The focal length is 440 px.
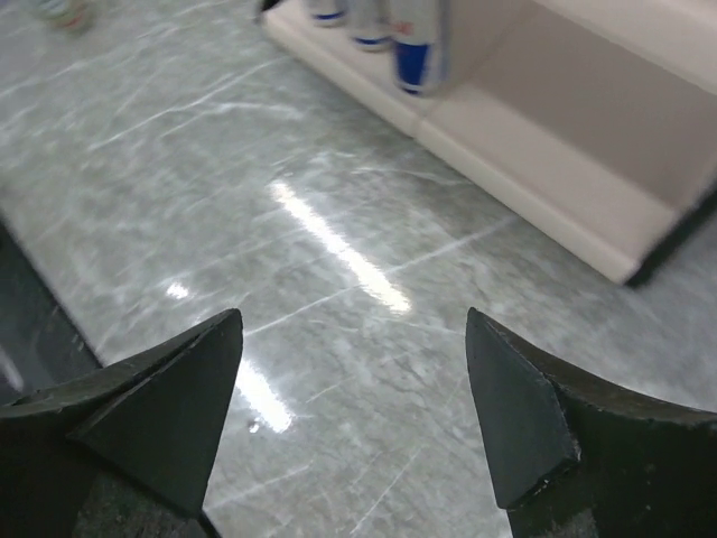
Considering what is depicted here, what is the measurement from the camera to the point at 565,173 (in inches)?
15.17

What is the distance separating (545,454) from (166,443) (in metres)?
0.08

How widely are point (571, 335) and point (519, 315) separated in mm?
45

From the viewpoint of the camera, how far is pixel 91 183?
0.48m

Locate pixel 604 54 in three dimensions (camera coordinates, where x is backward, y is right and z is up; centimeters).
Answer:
(-41.8, 22.8, 20.4)

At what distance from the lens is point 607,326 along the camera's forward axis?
0.36 m

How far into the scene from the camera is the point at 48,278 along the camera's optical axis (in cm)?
45.3

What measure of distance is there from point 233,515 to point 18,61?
615 mm

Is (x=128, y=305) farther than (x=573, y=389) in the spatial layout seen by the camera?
Yes

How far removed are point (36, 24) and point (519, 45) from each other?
618mm

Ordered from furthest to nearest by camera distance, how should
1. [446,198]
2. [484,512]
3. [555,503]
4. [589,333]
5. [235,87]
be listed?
[235,87]
[446,198]
[589,333]
[484,512]
[555,503]

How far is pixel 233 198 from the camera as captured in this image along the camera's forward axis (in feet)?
1.48

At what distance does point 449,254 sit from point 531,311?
0.09 m

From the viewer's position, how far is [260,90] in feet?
1.62

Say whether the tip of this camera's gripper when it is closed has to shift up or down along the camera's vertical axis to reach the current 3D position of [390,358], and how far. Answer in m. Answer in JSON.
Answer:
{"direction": "down", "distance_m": 0.060}

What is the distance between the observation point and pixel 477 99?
42.2cm

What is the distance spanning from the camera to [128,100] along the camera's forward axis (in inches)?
20.32

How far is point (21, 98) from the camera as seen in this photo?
0.54 meters

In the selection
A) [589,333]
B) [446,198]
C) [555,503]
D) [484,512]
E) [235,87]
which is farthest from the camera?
[235,87]

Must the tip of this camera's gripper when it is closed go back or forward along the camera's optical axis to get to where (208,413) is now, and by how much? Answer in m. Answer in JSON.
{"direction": "back", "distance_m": 0.031}

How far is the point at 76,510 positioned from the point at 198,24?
0.60 m

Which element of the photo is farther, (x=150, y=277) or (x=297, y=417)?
(x=150, y=277)

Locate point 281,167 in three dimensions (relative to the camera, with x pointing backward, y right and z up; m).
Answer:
(-0.457, -0.088, 0.103)

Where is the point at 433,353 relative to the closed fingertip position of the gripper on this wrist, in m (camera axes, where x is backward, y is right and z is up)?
(-0.227, 0.062, -0.056)

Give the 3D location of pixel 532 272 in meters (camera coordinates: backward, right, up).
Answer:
(-0.387, 0.146, -0.006)

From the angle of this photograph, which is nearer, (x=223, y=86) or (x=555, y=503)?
(x=555, y=503)

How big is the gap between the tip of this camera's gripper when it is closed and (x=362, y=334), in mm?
244
